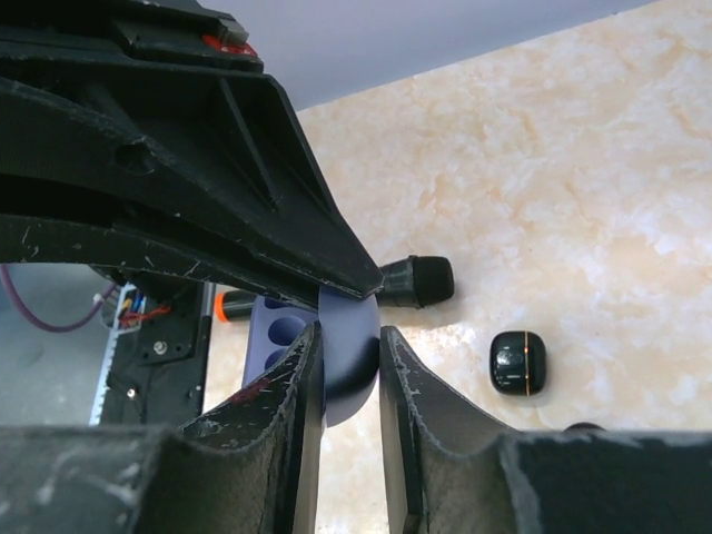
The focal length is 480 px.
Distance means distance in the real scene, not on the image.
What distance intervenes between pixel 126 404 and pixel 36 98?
46.8 cm

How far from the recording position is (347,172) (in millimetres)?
579

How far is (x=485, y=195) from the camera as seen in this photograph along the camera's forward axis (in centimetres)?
50.0

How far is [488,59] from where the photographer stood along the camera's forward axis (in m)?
0.607

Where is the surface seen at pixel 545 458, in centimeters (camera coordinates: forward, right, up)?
(3.4, 1.4, -1.4)

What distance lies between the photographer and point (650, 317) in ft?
1.266

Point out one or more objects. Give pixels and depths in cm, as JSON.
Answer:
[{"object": "case", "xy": [348, 362], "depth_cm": 13.8}]

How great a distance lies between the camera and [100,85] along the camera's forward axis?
116 mm

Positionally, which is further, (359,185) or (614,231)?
(359,185)

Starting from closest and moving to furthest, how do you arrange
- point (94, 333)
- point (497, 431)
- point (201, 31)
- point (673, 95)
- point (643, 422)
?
point (497, 431) → point (201, 31) → point (643, 422) → point (673, 95) → point (94, 333)

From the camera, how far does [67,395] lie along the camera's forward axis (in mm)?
528

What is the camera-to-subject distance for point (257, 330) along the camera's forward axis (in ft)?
0.563

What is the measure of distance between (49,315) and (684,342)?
684 millimetres

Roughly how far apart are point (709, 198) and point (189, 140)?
1.516 ft

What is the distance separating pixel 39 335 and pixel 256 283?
0.573 m

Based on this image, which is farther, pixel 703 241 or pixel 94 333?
pixel 94 333

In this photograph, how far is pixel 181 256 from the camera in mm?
140

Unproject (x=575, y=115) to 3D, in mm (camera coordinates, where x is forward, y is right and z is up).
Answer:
(517, 239, 165)
